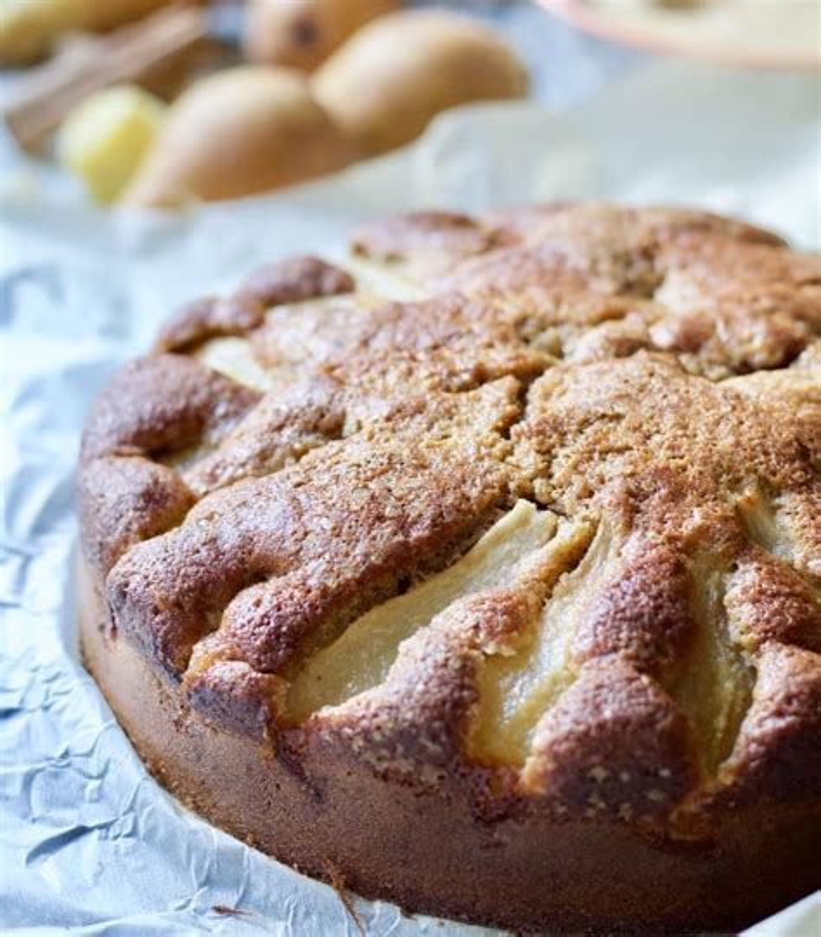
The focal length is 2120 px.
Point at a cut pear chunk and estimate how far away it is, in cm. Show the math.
Location: (416, 612)
Edge pixels: (288, 709), (551, 515)
Size in the image = sqrt((551 - 288)**2 + (709 - 515)**2) = 327 px
Physical size ~ 6.8 cm
Distance = focal length * physical size / size in the image = 2120 * 6.8 / 327 = 44.1 cm
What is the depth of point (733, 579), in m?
0.437
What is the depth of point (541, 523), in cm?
45.3
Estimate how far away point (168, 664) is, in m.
0.449
